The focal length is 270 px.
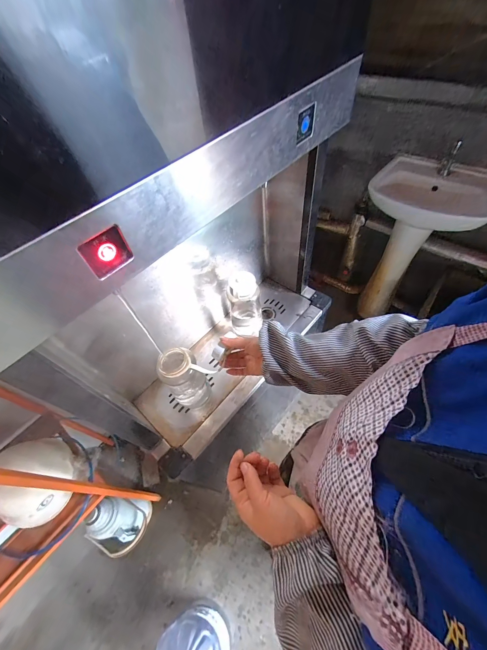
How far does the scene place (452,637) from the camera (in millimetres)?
150

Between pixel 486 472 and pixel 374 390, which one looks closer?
pixel 486 472

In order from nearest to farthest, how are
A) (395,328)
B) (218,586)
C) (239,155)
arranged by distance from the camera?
(239,155) < (395,328) < (218,586)

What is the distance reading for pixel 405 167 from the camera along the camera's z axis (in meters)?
1.00

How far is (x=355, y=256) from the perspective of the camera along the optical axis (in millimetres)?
1461

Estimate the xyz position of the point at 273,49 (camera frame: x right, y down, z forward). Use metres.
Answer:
(0.055, -0.502, 0.487)

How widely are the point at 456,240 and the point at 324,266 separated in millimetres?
614

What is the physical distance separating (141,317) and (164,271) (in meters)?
0.13

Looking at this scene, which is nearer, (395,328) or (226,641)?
(395,328)

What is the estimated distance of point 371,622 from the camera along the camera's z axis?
0.19 metres

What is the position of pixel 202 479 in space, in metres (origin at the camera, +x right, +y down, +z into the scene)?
(-0.198, 0.742, 1.282)

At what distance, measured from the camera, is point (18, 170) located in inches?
34.69

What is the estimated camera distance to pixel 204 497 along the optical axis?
1.26 meters

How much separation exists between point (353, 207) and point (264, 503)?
4.333 feet

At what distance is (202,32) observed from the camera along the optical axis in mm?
618

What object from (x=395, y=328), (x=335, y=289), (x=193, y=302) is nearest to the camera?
(x=395, y=328)

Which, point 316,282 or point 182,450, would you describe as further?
point 316,282

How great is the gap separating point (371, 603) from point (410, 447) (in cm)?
11.5

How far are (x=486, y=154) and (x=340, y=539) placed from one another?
125.4 centimetres

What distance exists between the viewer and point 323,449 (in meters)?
0.31

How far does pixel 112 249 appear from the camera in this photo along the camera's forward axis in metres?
0.26

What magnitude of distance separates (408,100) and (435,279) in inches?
32.20

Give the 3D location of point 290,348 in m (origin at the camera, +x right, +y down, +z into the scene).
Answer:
(0.079, 0.039, 0.446)
